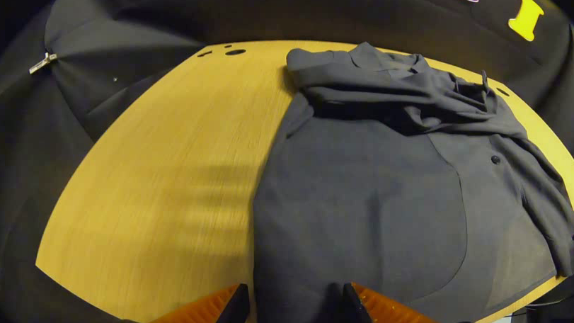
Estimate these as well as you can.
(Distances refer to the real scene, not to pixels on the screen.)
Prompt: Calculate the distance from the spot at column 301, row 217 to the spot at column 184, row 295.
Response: About 12.2 cm

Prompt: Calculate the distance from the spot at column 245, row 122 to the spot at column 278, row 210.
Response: About 15.3 cm

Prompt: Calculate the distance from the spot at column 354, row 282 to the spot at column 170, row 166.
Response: About 22.9 cm

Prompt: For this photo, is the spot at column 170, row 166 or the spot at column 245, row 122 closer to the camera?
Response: The spot at column 170, row 166

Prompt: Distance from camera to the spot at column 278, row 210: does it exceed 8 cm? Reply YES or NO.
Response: YES

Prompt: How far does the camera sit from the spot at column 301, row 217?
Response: About 18.0 cm

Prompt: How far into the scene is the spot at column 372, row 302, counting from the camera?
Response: About 9.8 cm

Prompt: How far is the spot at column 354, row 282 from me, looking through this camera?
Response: About 13.7 cm

